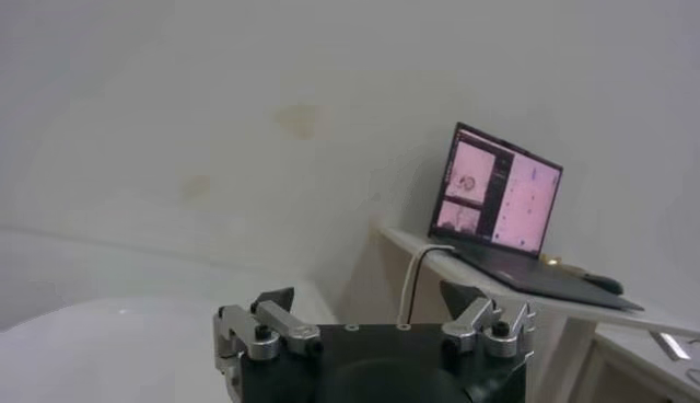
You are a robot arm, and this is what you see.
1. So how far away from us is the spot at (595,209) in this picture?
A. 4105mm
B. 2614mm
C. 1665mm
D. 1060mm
D
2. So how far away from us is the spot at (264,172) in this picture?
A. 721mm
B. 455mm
A
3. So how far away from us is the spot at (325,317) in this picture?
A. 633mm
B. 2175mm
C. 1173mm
A
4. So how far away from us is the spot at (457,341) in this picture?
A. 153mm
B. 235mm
A
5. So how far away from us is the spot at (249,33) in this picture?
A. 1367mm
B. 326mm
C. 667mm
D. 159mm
C
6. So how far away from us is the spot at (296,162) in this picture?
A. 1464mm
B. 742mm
B
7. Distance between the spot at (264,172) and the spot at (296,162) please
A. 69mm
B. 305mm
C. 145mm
A
